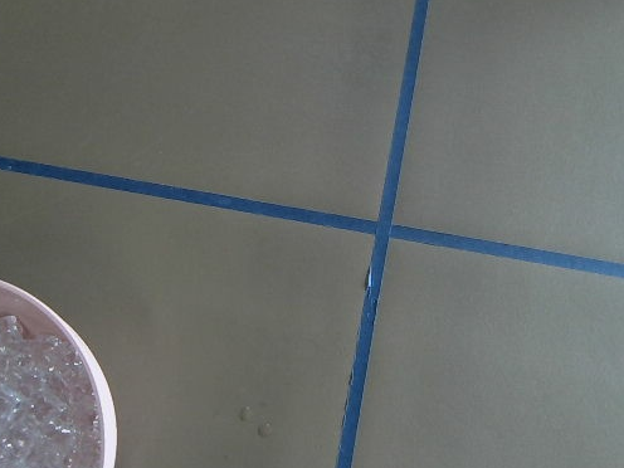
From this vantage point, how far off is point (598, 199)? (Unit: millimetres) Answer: 437 mm
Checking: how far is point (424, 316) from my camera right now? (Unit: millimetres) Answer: 417 mm
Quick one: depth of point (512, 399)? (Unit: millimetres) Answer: 403 mm
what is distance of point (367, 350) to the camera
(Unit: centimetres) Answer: 41.1 cm
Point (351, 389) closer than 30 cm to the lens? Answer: No
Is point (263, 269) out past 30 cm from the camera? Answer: Yes
